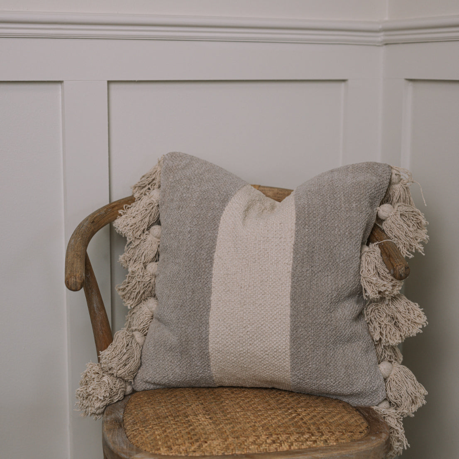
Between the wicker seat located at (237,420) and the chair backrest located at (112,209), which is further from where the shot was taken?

the chair backrest

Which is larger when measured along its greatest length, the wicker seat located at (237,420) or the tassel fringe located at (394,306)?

the tassel fringe

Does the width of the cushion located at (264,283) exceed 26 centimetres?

yes

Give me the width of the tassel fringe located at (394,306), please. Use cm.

about 9 centimetres

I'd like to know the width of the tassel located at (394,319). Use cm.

about 8 centimetres

